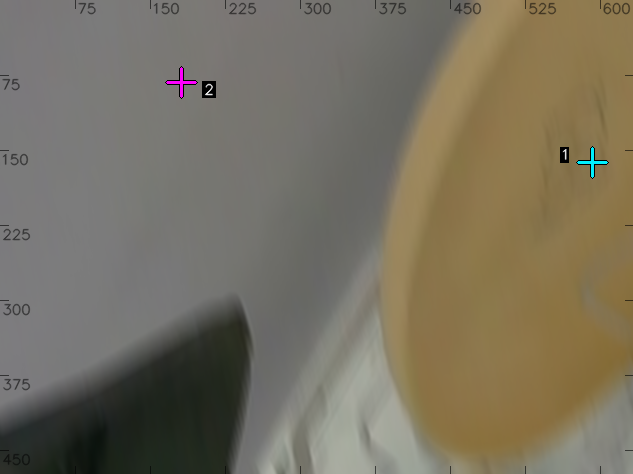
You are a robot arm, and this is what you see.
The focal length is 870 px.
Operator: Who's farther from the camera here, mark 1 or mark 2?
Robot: mark 2
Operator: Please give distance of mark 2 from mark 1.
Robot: 15.8 cm
